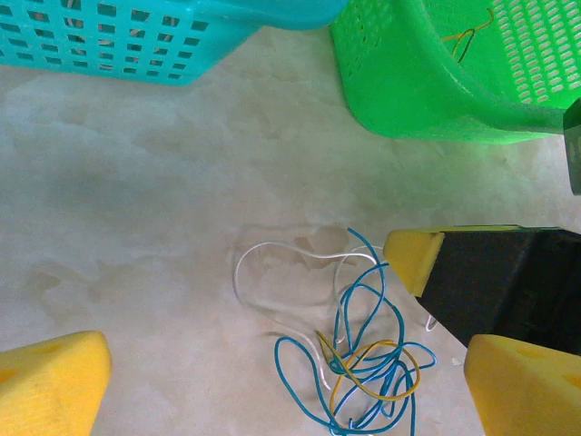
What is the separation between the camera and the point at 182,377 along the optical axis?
0.171 m

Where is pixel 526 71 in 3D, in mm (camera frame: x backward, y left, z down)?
(-333, -228, -141)

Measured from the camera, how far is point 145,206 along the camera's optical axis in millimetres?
182

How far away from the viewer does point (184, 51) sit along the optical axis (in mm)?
155

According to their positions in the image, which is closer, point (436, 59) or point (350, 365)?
point (436, 59)

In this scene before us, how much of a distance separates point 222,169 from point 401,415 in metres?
0.179

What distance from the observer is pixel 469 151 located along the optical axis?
0.311 meters

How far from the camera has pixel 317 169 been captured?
23.4cm

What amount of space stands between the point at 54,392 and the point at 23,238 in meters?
0.110

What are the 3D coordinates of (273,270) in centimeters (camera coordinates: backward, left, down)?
(-20.4, 0.6, 2.8)

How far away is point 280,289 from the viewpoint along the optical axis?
8.02 inches

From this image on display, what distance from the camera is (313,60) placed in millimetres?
255

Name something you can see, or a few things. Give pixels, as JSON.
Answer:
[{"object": "yellow cord", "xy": [467, 36]}, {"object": "cables", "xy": [363, 372]}]

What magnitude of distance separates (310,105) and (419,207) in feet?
0.363

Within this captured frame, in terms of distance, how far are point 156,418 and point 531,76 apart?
0.403 metres

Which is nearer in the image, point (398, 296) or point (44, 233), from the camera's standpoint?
point (44, 233)

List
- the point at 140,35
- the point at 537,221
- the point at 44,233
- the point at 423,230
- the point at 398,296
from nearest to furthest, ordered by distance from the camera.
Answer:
1. the point at 140,35
2. the point at 44,233
3. the point at 423,230
4. the point at 398,296
5. the point at 537,221

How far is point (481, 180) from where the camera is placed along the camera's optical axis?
0.309m
